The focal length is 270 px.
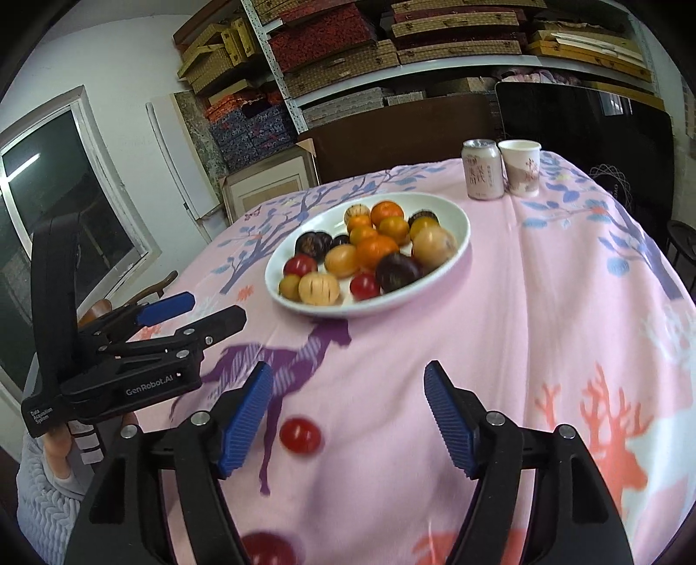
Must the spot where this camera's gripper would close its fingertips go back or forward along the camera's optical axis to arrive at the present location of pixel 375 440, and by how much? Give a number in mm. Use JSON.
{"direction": "forward", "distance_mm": 38}

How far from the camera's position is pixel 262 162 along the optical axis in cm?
122.1

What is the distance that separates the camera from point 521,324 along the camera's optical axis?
190 millimetres

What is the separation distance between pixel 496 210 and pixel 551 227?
0.312 ft

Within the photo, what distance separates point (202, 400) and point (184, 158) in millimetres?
1502

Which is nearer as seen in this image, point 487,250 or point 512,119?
point 487,250

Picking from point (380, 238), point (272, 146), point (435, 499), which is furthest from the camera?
point (272, 146)

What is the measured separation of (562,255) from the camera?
217 mm

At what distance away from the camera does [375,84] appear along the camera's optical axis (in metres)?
0.949

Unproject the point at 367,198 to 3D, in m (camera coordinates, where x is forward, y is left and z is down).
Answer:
(0.408, -0.028, -0.157)

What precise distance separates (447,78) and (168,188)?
1493mm

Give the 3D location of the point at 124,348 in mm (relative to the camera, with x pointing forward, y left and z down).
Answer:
(108, 126, 29)

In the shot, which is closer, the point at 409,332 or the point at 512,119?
the point at 409,332

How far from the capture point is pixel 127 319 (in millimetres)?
155

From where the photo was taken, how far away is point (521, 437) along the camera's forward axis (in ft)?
0.201

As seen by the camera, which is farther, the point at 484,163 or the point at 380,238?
the point at 484,163

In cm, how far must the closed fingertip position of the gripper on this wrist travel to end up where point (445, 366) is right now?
9.8

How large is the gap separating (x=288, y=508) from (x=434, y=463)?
0.106m

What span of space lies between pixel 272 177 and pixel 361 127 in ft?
1.708

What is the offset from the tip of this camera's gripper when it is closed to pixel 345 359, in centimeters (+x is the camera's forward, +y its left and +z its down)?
(10.1, 0.5, 1.8)

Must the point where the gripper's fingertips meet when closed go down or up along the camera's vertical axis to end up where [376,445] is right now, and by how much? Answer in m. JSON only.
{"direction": "down", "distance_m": 0.065}

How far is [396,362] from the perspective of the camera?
0.212 m

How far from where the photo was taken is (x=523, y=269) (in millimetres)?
233

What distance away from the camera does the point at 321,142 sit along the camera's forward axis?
1103 millimetres

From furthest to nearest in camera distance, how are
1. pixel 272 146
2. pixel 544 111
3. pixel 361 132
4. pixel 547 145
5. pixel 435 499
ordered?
pixel 272 146 → pixel 361 132 → pixel 547 145 → pixel 544 111 → pixel 435 499

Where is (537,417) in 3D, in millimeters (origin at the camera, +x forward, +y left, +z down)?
(131, -122, 79)

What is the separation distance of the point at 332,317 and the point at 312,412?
9.2cm
